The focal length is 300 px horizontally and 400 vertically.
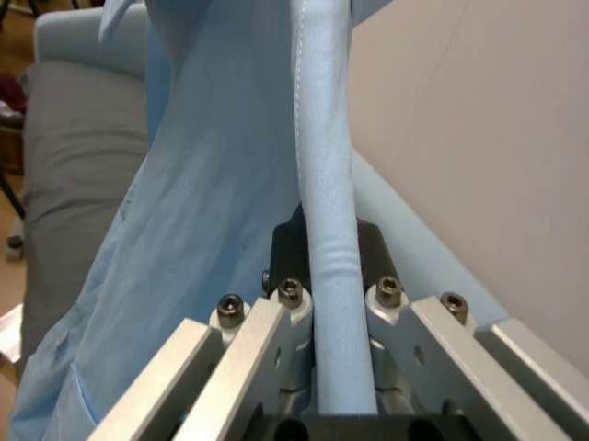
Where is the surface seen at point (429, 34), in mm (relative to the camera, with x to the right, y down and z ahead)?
(307, -315, 667)

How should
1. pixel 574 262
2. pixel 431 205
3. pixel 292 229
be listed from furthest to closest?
1. pixel 431 205
2. pixel 574 262
3. pixel 292 229

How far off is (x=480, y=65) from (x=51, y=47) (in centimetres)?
148.8

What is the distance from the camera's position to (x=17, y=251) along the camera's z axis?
1111 mm

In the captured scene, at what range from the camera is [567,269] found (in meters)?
0.500

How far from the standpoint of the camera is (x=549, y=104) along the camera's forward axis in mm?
507

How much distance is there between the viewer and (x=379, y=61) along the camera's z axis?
2.549 feet

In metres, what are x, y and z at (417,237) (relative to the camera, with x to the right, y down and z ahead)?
(0.262, 0.024, 0.628)

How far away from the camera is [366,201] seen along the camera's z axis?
2.297 ft

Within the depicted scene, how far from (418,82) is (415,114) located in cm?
5.5

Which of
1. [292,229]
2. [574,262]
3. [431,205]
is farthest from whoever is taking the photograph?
[431,205]

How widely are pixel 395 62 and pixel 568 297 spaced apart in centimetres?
50.4

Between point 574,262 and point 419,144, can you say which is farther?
point 419,144

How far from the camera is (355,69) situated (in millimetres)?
836

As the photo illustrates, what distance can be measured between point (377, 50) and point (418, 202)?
0.317 metres

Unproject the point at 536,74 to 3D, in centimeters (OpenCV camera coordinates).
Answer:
(42.4, -19.2, 51.9)

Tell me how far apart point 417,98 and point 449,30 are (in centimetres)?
11.9

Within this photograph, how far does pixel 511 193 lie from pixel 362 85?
1.380ft

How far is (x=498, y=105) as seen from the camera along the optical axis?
569mm

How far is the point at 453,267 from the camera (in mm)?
585

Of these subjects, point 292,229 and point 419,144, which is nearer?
point 292,229

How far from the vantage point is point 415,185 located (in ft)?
2.373
